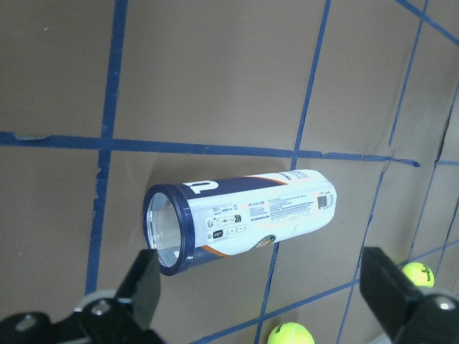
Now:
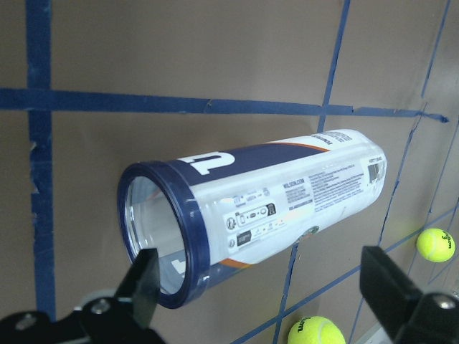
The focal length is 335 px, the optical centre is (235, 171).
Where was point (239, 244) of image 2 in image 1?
[214, 237]
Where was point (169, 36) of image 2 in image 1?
[183, 107]
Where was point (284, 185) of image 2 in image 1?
[249, 204]
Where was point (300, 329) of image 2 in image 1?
[278, 331]
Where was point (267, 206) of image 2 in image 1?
[235, 216]
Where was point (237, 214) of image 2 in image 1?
[214, 219]
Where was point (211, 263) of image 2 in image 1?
[195, 246]
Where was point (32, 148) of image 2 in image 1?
[98, 171]
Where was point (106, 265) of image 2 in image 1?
[131, 251]
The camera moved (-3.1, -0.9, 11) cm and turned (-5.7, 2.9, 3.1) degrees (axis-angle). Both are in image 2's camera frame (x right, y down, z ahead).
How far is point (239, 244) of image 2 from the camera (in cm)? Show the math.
Match in image 1: (214, 237)
Lens distortion: small
Without the rotation = (214, 237) rotated by (5.7, -2.9, -3.1) degrees = (200, 205)
Parallax in x = 200 - 239 = -39 px
Pixels from centre = 200 - 235 = -35 px
Depth = (focal length * move right - pixels from centre * move ahead) / parallax = (335 * (-3.1) - (-35) * 11) / (-39) = (-1038.5 - (-385)) / (-39) = -653.5 / (-39) = 16.8 cm
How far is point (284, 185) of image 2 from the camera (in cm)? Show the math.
Match in image 1: (249, 204)
Lens distortion: small
Without the rotation = (249, 204) rotated by (5.7, -2.9, -3.1) degrees = (233, 170)
Parallax in x = 233 - 284 = -51 px
Pixels from centre = 233 - 235 = -2 px
Depth = (focal length * move right - pixels from centre * move ahead) / parallax = (335 * (-3.1) - (-2) * 11) / (-51) = (-1038.5 - (-22)) / (-51) = -1016.5 / (-51) = 19.9 cm
